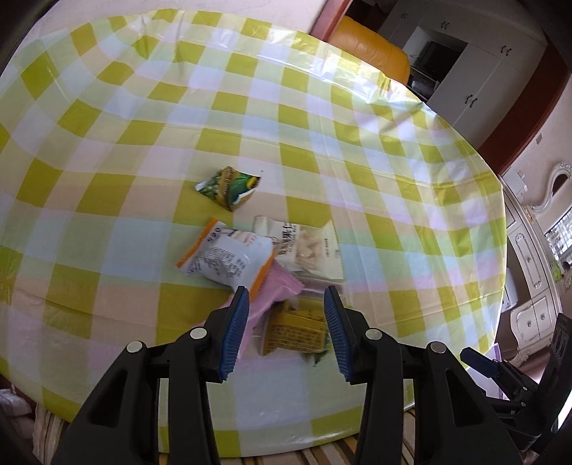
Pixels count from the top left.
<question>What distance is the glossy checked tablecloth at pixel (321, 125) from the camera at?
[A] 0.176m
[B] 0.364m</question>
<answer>B</answer>
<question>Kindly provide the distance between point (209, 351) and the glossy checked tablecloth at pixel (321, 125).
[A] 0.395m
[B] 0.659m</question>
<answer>A</answer>
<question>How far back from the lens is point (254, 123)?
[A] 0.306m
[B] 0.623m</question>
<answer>A</answer>
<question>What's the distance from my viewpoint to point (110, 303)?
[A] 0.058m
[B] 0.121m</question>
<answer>B</answer>
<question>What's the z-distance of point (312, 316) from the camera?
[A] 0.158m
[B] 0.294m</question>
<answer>A</answer>
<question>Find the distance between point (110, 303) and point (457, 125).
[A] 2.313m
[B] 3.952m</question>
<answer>A</answer>
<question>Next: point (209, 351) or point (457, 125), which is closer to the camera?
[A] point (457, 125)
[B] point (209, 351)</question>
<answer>B</answer>
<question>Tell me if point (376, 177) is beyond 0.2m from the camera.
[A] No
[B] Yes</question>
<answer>B</answer>
